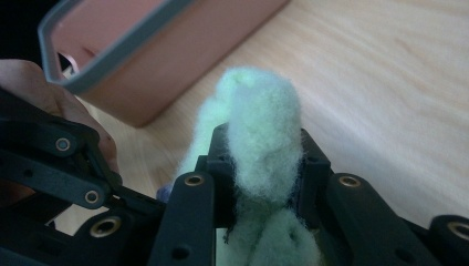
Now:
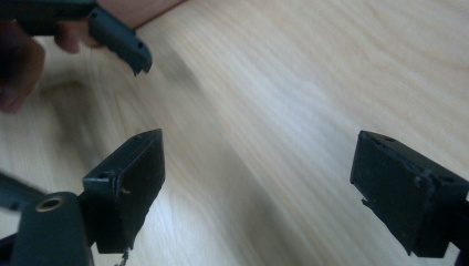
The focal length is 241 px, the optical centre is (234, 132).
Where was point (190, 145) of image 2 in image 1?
hidden
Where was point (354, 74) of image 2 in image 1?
[394, 125]
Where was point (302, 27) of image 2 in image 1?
[328, 78]
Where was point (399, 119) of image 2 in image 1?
[462, 176]
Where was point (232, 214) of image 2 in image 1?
out of view
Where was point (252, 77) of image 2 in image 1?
hidden
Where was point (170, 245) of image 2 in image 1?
out of view
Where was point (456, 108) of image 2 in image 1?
out of view
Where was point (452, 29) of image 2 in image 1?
out of view
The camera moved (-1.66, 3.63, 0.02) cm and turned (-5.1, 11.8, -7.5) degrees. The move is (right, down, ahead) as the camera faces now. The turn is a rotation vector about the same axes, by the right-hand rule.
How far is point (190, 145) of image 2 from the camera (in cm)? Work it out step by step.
In image 1: hidden, so can't triangulate
Estimated depth ~ 17.7 cm
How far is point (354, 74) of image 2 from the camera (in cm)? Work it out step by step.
In image 1: (394, 125)
Lens distortion: small
With the camera's turn undone = (394, 125) rotated by (5.1, -11.8, 7.5) degrees = (332, 121)
Shift in y = 121 - 74 = 47 px
Pixels from centre = 121 - 132 = -11 px
Depth = (focal length * move down - pixels from centre * move ahead) / shift = (241 * 3.63 - (-11) * 0.02) / 47 = (874.83 - (-0.22)) / 47 = 875.05 / 47 = 18.6 cm
